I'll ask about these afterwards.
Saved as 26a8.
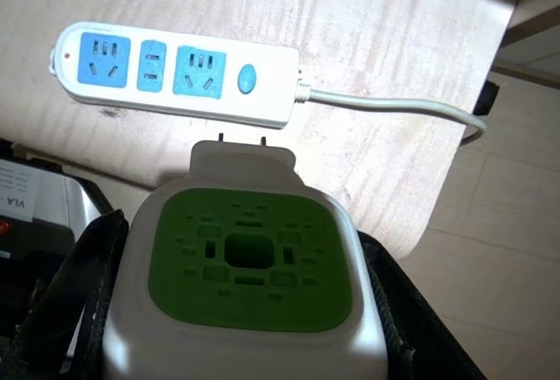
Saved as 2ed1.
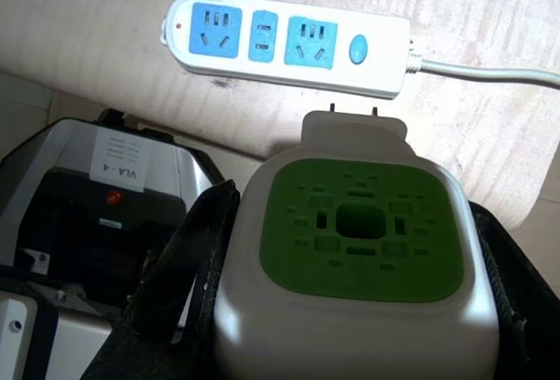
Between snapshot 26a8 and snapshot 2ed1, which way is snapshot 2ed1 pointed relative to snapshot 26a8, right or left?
left
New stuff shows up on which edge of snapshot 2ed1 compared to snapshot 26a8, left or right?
left
